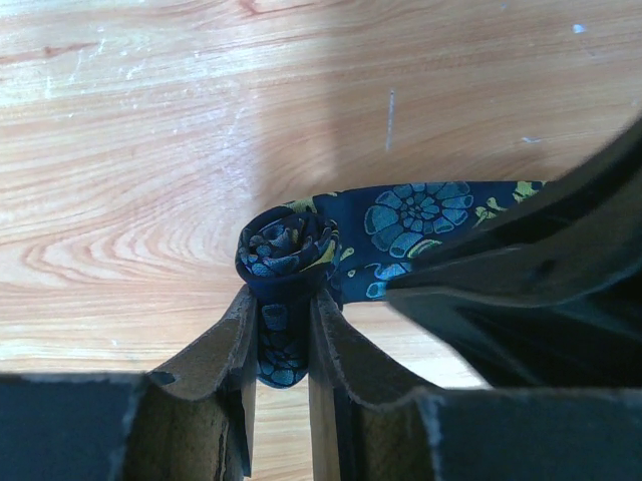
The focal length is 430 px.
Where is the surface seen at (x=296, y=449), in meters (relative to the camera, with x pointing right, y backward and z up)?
(-0.014, -0.237, -0.115)

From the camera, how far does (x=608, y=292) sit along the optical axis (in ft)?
0.237

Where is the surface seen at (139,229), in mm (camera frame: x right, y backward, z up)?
(-79, -183, 5)

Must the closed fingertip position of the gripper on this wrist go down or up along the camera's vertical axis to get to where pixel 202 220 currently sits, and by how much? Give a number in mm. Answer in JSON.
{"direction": "up", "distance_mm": 27}

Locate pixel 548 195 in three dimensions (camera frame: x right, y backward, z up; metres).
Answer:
(0.057, -0.113, 0.011)

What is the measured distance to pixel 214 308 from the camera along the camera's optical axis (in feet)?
0.654

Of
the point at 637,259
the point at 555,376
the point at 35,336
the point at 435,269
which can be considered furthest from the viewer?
the point at 35,336

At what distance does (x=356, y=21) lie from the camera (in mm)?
155

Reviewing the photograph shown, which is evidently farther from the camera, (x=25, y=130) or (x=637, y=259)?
(x=25, y=130)

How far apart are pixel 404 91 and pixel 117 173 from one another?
0.118 meters

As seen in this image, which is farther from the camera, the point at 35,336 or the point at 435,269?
the point at 35,336

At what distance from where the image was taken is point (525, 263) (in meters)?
0.098

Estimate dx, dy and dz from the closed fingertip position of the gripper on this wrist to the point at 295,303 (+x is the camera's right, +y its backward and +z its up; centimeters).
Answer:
(0.5, 2.0, 0.0)

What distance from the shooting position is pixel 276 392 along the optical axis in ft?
0.723

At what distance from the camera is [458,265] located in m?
0.124

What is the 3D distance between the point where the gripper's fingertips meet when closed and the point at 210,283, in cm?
5.9

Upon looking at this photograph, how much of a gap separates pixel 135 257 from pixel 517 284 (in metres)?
0.155

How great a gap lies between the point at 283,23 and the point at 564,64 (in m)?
0.103

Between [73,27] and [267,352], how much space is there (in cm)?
13.5

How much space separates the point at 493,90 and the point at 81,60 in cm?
15.4

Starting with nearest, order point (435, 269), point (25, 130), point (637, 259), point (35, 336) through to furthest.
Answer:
point (637, 259) < point (435, 269) < point (25, 130) < point (35, 336)

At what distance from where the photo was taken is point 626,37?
0.528ft

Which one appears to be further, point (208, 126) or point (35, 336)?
point (35, 336)

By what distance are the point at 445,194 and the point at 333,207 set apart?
44 mm

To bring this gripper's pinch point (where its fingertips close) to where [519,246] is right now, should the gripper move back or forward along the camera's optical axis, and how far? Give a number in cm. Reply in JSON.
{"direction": "back", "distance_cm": 3.6}

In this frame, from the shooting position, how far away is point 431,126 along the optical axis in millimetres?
171

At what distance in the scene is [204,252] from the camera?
188mm
